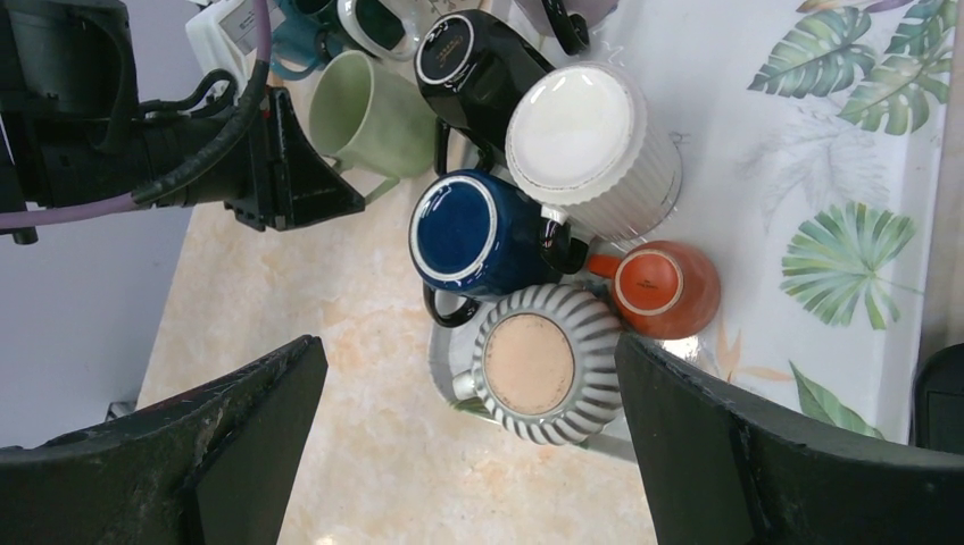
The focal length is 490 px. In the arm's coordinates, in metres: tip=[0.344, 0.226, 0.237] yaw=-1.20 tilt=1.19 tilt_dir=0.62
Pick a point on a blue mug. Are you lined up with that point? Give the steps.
Blue mug: at (473, 227)
Spot straight below the gripper: (641, 375)
Offset right in the picture: about -0.077 m
Offset up in the picture: about 0.090 m
Picture right, in the arm's axes = (cos(yaw), sin(yaw)) = (cos(-1.20), sin(-1.20)) = (0.362, -0.932)
Picture up, in the arm's axes = (-sin(yaw), cos(yaw)) = (0.932, 0.362)
Move = offset right * picture right + offset up * picture up = -0.077 * (0.362, -0.932) + 0.090 * (0.932, 0.362) = (0.056, 0.104) m
Goal = tip + move = (0.344, 0.226) + (0.056, 0.104) = (0.400, 0.330) m
Length of the move = sqrt(0.056^2 + 0.104^2) = 0.118 m
Lined up (within 0.02 m)? 0.118 >= 0.02, so no
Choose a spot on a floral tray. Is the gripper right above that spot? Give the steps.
Floral tray: at (795, 90)
Spot straight below the gripper: (641, 375)
Offset right in the picture: about 0.112 m
Offset up in the picture: about 0.171 m
Picture right, in the arm's axes = (cos(yaw), sin(yaw)) = (cos(-1.20), sin(-1.20)) = (0.362, -0.932)
Picture up, in the arm's axes = (-sin(yaw), cos(yaw)) = (0.932, 0.362)
Move = offset right * picture right + offset up * picture up = 0.112 * (0.362, -0.932) + 0.171 * (0.932, 0.362) = (0.200, -0.042) m
Goal = tip + move = (0.344, 0.226) + (0.200, -0.042) = (0.544, 0.184) m
Length of the move = sqrt(0.200^2 + (-0.042)^2) = 0.204 m
Lined up (within 0.02 m)? 0.204 >= 0.02, so no
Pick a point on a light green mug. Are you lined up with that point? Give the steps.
Light green mug: at (370, 112)
Spot straight below the gripper: (641, 375)
Offset right in the picture: about -0.165 m
Offset up in the picture: about 0.196 m
Picture right, in the arm's axes = (cos(yaw), sin(yaw)) = (cos(-1.20), sin(-1.20)) = (0.362, -0.932)
Picture up, in the arm's axes = (-sin(yaw), cos(yaw)) = (0.932, 0.362)
Move = offset right * picture right + offset up * picture up = -0.165 * (0.362, -0.932) + 0.196 * (0.932, 0.362) = (0.123, 0.225) m
Goal = tip + move = (0.344, 0.226) + (0.123, 0.225) = (0.467, 0.451) m
Length of the move = sqrt(0.123^2 + 0.225^2) = 0.256 m
Lined up (within 0.02 m)? 0.256 >= 0.02, so no
